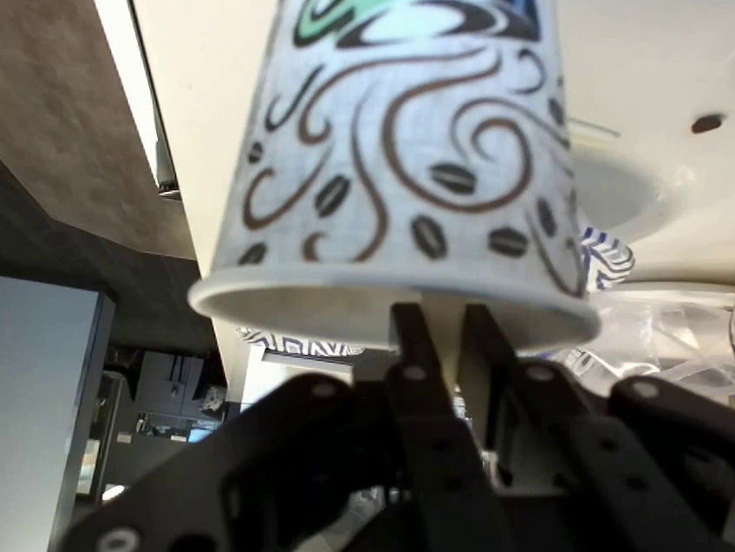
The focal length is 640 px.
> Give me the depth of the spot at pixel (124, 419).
roughly 279.0 in
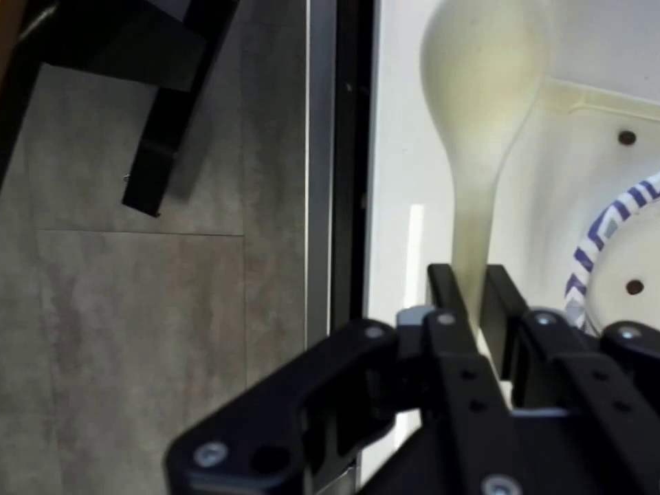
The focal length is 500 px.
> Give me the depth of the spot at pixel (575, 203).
roughly 11.6 in
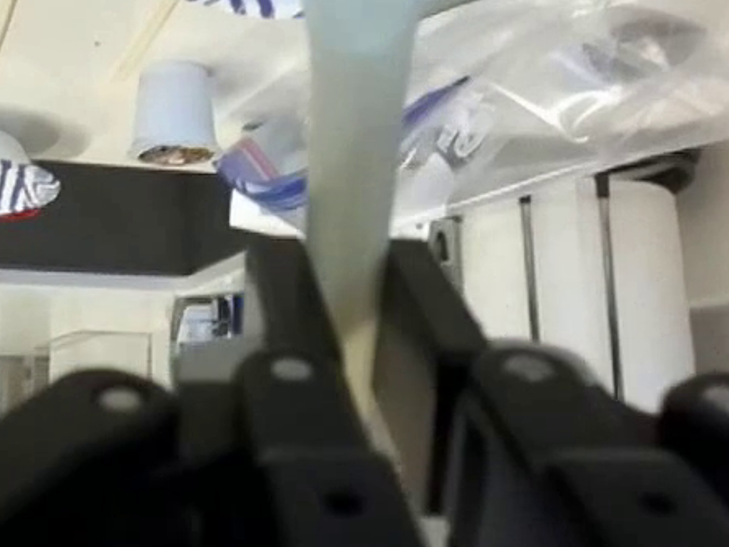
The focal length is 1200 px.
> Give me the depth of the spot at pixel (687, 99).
roughly 19.7 in
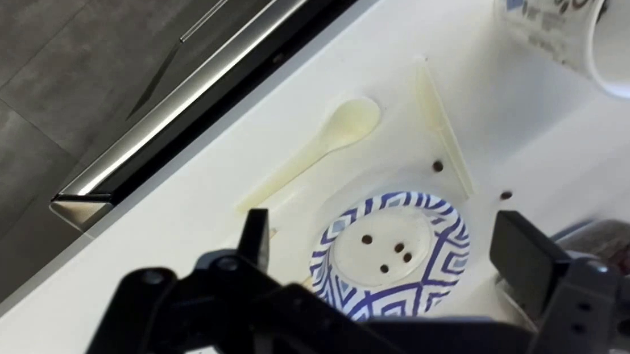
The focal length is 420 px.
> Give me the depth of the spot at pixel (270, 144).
roughly 13.5 in
